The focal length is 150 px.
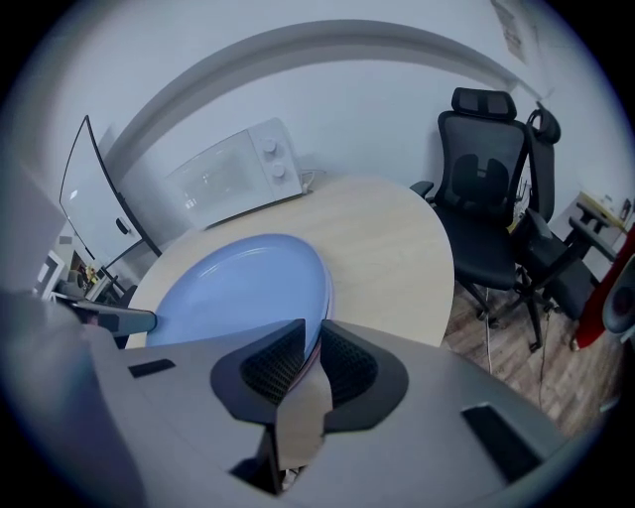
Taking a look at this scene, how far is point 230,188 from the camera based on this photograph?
0.43 metres

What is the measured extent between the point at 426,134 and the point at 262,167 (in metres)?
0.98

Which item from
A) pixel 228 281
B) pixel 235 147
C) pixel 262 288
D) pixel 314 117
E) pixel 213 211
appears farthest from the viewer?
pixel 314 117

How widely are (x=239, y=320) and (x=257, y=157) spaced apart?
17.01 inches

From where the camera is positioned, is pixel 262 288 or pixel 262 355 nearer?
pixel 262 355

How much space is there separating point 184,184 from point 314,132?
0.65 metres

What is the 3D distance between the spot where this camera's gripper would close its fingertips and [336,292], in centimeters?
8.6

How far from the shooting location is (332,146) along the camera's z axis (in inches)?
28.04

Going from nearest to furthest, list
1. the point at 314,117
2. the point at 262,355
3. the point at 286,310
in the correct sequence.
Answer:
the point at 262,355 → the point at 286,310 → the point at 314,117

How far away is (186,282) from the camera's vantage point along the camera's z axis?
0.19 meters

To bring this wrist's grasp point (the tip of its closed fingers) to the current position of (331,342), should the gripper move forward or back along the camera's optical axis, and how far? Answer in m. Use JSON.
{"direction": "back", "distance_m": 0.020}

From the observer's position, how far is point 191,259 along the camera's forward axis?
14.72 inches

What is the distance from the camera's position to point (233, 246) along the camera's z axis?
22.5 cm

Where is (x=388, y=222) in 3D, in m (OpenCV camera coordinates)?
(0.138, -0.051, 0.262)

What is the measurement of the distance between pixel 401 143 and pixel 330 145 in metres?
0.42

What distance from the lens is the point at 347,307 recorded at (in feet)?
0.54

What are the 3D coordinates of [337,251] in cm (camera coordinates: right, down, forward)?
(3.7, 0.3, 23.9)

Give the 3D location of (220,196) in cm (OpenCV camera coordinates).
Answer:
(-31.8, -17.9, 44.4)

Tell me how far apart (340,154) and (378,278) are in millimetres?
796

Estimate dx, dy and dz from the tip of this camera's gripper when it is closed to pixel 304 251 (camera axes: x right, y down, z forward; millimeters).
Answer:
(-6, -51, 73)

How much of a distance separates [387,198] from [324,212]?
15.7 cm

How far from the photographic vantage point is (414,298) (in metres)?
0.15

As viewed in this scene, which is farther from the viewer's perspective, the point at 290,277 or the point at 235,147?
the point at 235,147

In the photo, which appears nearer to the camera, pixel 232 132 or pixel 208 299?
pixel 208 299

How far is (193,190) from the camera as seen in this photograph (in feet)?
1.36

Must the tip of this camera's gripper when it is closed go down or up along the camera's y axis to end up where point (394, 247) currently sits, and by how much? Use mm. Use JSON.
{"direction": "up", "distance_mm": 57}

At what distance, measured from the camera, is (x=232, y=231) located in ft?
1.39
